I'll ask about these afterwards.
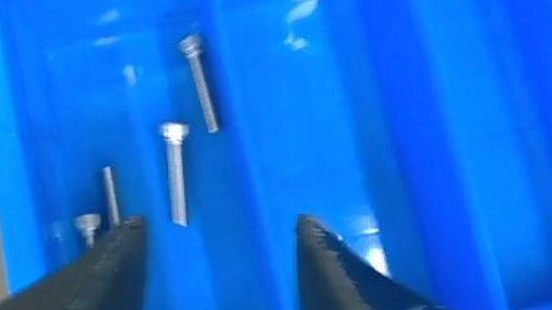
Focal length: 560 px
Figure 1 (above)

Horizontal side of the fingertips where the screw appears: left
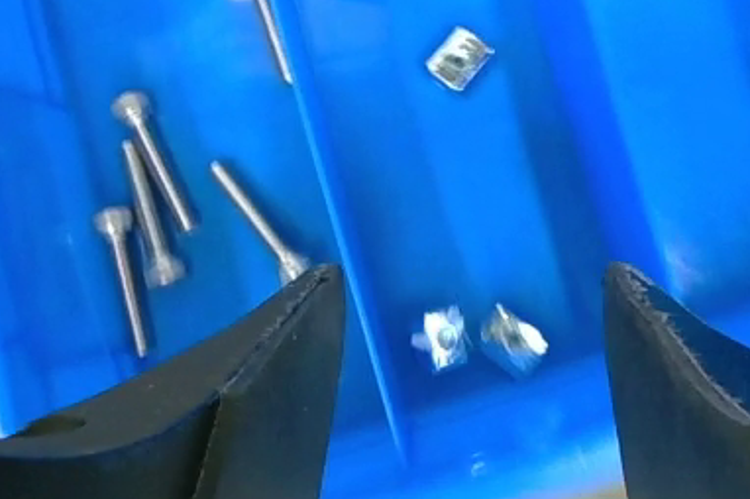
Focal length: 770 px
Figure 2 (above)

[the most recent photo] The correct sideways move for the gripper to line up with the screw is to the left.
